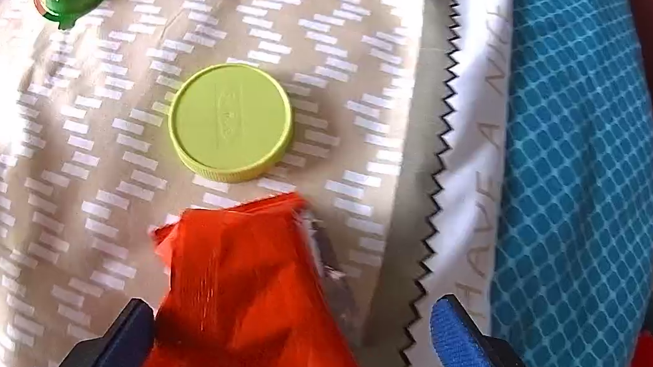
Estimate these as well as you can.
Query: Ranking the yellow-green round lid @ (230, 121) and the crumpled orange-red wrapper @ (249, 309) by distance from the camera, which comes out farther?
Result: When the yellow-green round lid @ (230, 121) and the crumpled orange-red wrapper @ (249, 309) are compared by camera distance, the farther is the yellow-green round lid.
Query: the yellow-green round lid @ (230, 121) how wide
A rough figure will do.
Result: Width-wise, the yellow-green round lid @ (230, 121) comes in at 2in.
